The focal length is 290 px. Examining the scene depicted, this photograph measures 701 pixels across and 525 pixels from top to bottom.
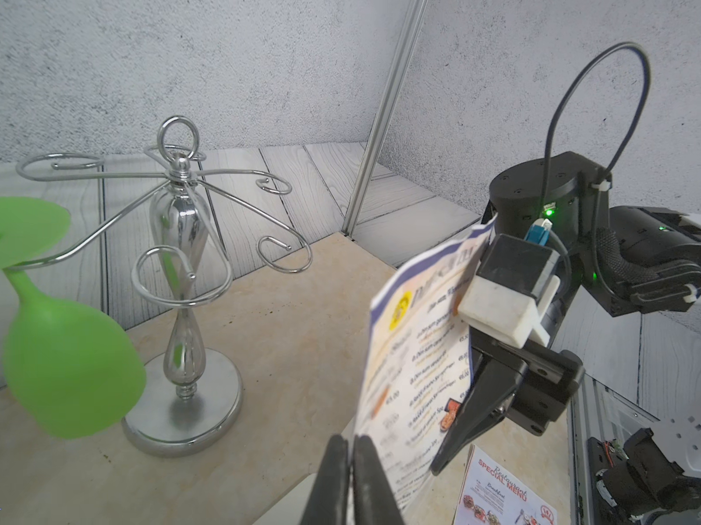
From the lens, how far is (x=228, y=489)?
1.090 feet

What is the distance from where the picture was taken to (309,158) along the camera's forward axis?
66.1 cm

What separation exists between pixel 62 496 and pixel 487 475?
0.545 metres

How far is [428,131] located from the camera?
0.772 m

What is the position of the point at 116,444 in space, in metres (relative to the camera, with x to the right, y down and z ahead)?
(-0.280, 0.203, 0.331)

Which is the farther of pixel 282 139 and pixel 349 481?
pixel 282 139

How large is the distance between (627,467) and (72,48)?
0.878 metres

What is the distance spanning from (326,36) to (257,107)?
177 mm

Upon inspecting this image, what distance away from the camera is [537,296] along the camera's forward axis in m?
0.131

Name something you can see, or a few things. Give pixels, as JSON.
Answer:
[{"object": "chrome wire glass stand", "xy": [181, 272]}, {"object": "green plastic glass", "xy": [66, 355]}]

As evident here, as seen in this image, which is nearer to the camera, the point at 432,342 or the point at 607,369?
the point at 432,342

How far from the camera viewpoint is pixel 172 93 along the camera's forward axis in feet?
1.222

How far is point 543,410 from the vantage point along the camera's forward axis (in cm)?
20.2

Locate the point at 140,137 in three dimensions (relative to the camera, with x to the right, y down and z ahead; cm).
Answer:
(-26.2, -14.6, 36.6)

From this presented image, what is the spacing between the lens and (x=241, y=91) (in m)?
0.450

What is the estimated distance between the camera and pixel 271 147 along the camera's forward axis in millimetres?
557

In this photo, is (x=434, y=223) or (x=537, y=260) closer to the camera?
(x=537, y=260)

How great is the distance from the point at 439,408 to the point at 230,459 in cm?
32.3
